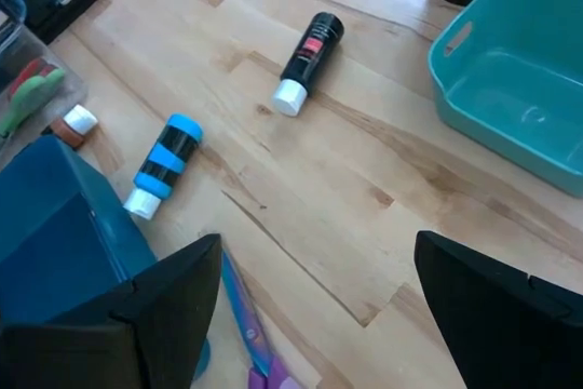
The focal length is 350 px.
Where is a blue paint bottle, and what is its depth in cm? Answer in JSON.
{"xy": [178, 141], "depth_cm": 32.3}
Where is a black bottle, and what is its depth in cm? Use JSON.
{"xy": [324, 32], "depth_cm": 32.0}
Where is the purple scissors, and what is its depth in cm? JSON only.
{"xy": [257, 345], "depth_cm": 25.0}
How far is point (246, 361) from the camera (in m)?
0.256
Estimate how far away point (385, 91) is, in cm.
31.2
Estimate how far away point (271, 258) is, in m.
0.282
